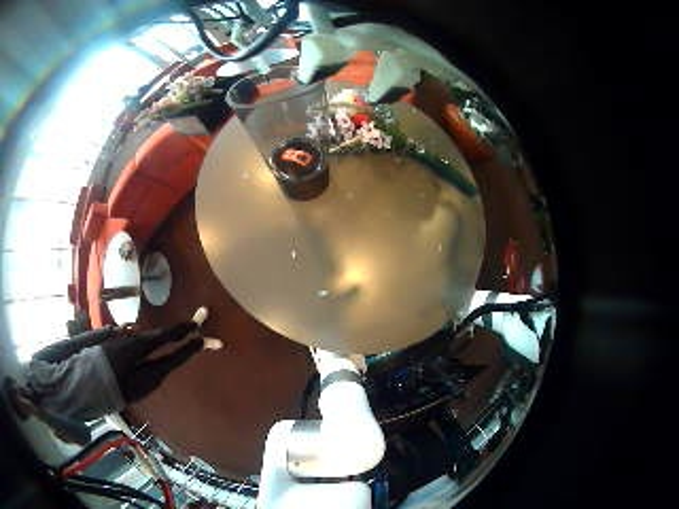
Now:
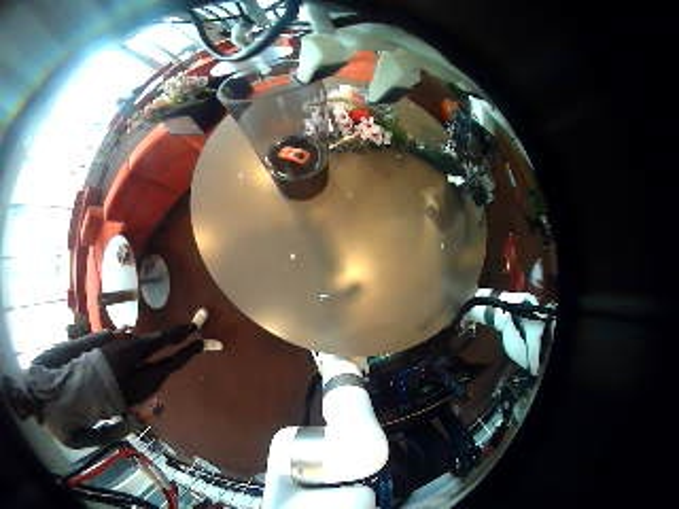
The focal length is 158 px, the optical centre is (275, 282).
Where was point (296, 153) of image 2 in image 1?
[298, 155]
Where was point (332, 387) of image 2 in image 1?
[329, 382]
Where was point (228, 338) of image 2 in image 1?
[228, 337]
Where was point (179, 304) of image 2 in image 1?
[180, 302]
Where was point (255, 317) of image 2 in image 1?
[258, 314]
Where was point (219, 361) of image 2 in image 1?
[219, 360]
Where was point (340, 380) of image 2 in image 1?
[338, 376]
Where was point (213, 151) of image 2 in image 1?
[218, 152]
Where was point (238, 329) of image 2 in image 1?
[238, 329]
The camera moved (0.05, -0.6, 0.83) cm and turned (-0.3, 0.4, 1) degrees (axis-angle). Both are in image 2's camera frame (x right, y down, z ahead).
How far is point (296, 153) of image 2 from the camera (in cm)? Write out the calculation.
Match in image 1: (298, 155)
Lens distortion: too large to triangulate
Depth ~ 18.1 cm
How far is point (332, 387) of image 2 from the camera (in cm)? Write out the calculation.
Match in image 1: (329, 382)
Lens distortion: too large to triangulate
Depth ~ 26.8 cm
